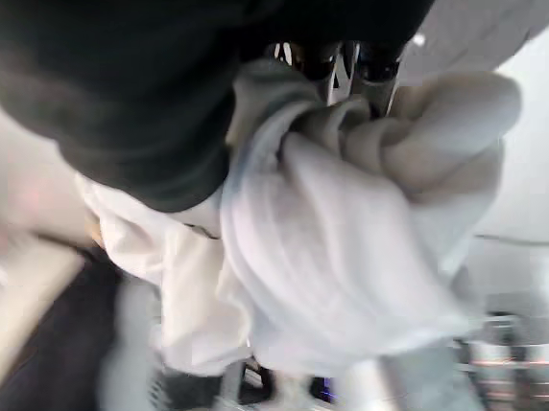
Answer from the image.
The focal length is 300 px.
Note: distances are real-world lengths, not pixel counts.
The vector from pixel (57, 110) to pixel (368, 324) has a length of 97 mm.
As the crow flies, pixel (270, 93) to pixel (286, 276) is 61 mm.
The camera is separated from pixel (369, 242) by 87 mm.
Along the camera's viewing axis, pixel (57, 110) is 65 mm out.
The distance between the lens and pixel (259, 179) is 97 mm.
